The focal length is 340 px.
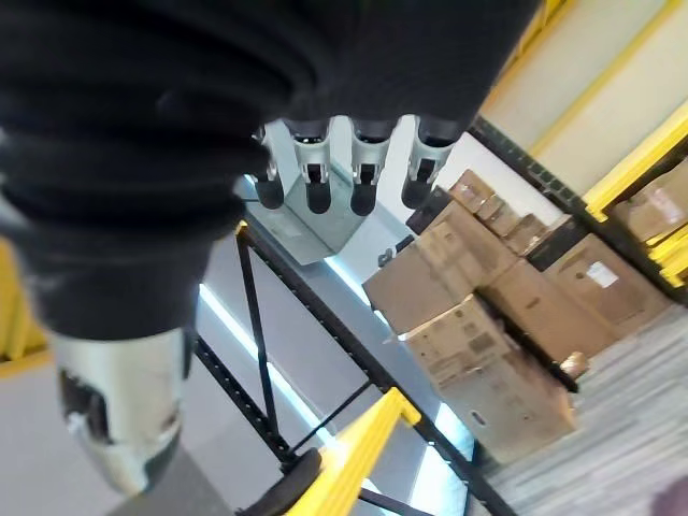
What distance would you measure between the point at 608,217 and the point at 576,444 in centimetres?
73.3

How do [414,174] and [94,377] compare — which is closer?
[94,377]

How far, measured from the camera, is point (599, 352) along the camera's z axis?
118.6cm

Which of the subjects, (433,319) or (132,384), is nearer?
(132,384)

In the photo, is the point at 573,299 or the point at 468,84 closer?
the point at 468,84

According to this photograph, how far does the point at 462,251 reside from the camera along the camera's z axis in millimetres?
1322

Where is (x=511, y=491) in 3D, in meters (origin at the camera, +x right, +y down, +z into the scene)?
(0.553, 0.664, 1.016)

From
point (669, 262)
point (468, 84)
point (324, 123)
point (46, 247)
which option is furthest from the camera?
point (669, 262)

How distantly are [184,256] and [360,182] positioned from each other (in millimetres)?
123

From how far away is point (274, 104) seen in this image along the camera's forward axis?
7.0 centimetres

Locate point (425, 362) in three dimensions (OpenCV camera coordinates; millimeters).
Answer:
(344, 320, 1196)

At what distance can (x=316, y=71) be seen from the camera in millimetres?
71

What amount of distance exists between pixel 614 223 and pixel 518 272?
33.0 centimetres

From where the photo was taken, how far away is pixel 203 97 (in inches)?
2.36

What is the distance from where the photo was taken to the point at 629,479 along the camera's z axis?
2.479 ft

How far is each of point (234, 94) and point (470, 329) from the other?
1.186 m

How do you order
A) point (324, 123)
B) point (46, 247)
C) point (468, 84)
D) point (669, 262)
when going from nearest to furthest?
point (46, 247) → point (468, 84) → point (324, 123) → point (669, 262)

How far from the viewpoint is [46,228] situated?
61 millimetres

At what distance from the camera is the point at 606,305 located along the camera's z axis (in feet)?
3.836

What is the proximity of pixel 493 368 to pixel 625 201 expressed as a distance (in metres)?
0.700

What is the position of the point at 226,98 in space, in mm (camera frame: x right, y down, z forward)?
(-19, -32, 62)

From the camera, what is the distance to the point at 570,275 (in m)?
1.224

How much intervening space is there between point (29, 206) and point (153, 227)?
21 mm
